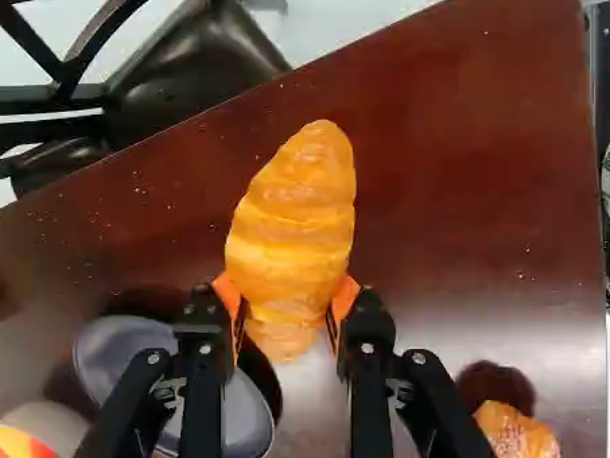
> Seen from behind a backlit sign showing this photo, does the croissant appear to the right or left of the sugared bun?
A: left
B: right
B
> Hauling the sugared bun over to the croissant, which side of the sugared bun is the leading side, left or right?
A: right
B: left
B
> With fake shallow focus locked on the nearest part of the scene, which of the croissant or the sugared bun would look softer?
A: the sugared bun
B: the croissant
A
